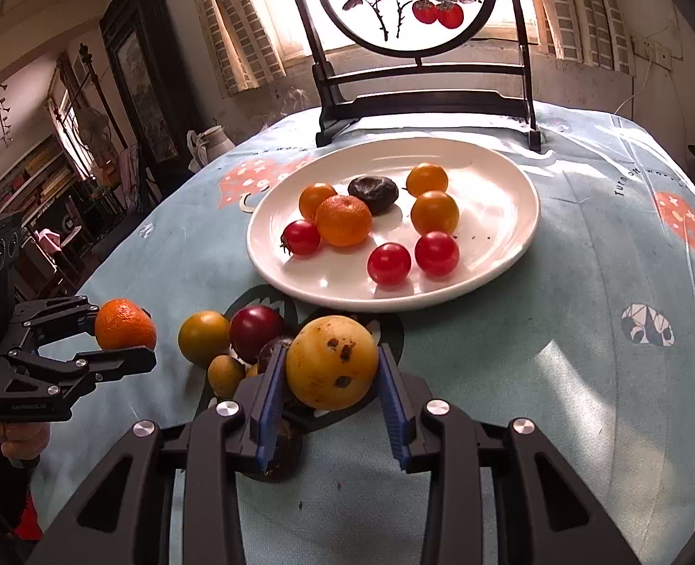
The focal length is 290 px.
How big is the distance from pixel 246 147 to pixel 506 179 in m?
0.516

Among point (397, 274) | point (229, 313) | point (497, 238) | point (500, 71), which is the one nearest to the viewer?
point (397, 274)

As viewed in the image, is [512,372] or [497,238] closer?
[512,372]

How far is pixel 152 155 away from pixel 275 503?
80.20 inches

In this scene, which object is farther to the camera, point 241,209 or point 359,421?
point 241,209

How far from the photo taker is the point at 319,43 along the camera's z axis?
1.257 feet

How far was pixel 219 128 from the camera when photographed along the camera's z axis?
906 mm

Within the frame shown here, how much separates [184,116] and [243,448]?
5.624 ft

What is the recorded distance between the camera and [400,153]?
0.320 meters

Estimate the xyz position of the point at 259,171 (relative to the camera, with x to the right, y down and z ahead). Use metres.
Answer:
(-0.134, -0.172, 0.416)

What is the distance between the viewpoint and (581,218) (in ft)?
0.641

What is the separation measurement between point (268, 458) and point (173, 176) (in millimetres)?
1904

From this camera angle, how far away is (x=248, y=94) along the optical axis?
115.7 cm

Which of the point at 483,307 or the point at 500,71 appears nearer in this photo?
the point at 483,307

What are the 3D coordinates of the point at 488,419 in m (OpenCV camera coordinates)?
(0.073, 0.070, 0.127)

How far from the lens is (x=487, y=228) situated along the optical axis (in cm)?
21.6

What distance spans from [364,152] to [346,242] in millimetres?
164

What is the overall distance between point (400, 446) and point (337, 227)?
0.569 ft

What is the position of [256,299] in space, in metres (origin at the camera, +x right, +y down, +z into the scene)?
(-0.075, 0.014, 0.233)

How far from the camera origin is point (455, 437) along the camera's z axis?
6.6 cm

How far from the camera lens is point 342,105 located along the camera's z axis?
1.501 feet

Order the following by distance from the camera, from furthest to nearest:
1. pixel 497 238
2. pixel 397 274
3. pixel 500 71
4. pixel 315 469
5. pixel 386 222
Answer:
1. pixel 500 71
2. pixel 386 222
3. pixel 497 238
4. pixel 397 274
5. pixel 315 469

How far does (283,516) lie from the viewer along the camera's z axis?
0.115m
